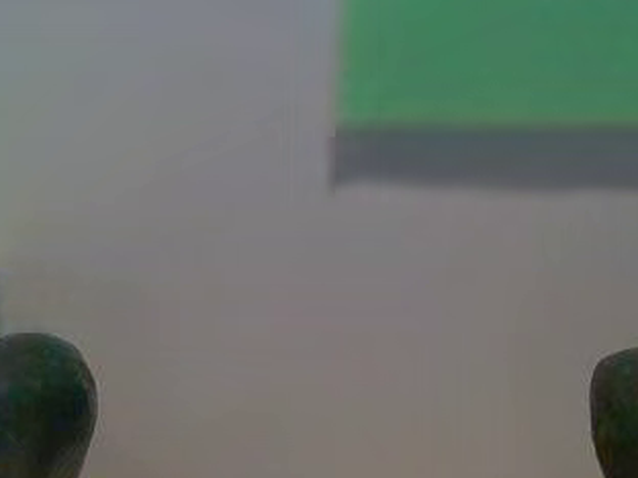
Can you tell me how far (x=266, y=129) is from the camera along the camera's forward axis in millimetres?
541

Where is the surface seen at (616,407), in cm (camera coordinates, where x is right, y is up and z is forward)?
(3.3, -1.9, 9.4)

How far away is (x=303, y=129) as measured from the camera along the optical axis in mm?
545

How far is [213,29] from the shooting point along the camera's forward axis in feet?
1.64

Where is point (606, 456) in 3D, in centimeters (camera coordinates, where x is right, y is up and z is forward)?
(3.3, -2.5, 9.6)

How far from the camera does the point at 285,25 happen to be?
19.80 inches

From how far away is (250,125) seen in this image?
1.765ft

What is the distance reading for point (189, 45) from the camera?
0.50m

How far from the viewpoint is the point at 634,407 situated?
9.0 centimetres

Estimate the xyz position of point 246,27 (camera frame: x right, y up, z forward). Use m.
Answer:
(-0.043, 0.124, 0.501)

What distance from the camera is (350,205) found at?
584 millimetres

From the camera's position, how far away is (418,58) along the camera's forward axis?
1.705 feet
